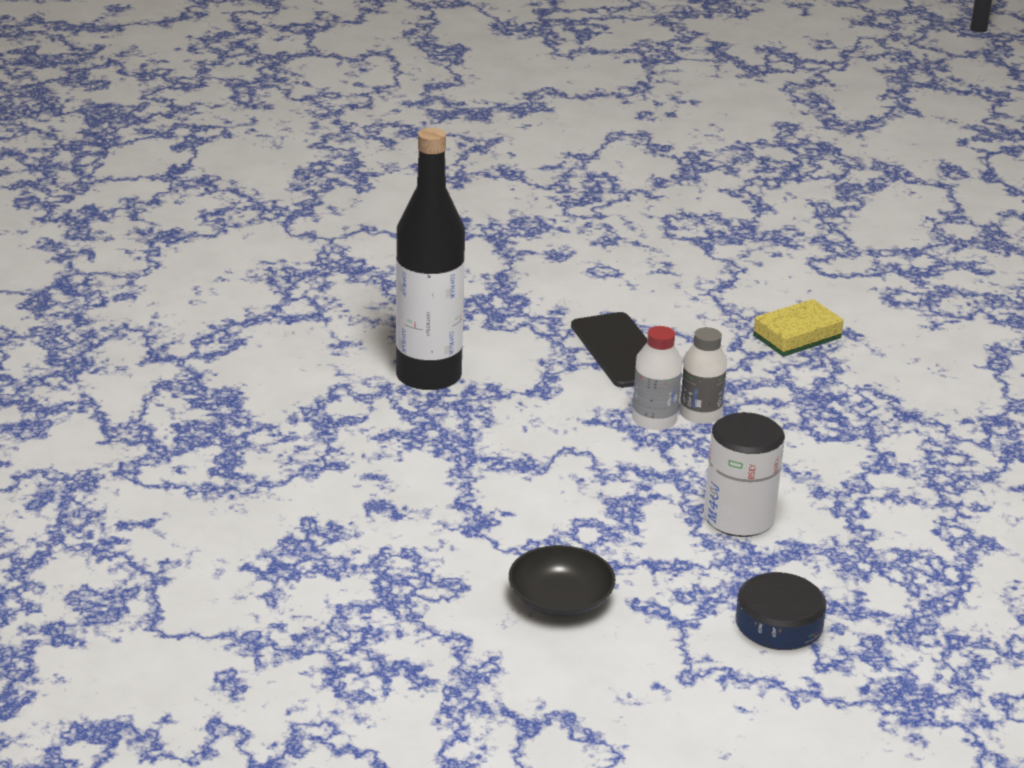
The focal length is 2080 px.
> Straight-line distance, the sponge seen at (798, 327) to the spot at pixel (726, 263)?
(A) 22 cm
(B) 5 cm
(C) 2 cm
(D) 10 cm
A
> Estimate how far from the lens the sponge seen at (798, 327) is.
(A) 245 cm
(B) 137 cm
A
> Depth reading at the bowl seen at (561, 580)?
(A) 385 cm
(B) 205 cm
B
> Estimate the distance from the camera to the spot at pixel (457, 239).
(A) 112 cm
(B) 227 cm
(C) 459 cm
B
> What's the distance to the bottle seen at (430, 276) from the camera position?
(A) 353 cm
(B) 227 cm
B
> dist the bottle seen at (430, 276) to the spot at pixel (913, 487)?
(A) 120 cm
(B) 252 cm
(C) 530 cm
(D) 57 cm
D
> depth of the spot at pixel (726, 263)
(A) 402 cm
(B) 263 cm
B
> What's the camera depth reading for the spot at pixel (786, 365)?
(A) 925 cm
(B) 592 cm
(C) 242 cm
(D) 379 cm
C
